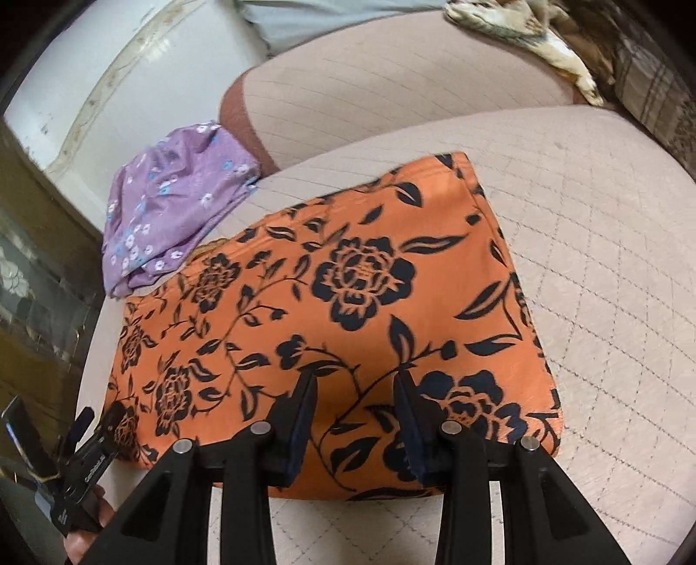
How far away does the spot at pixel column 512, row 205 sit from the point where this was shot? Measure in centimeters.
20.4
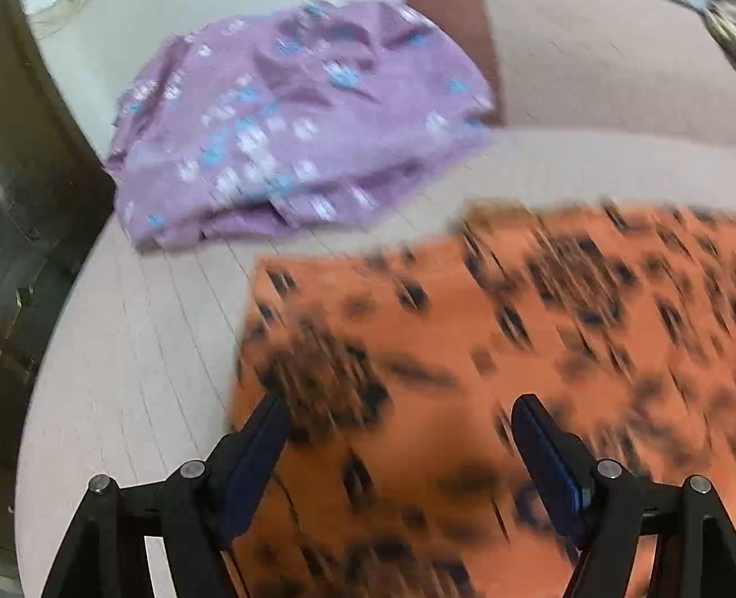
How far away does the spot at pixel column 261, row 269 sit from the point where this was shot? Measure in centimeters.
22.8
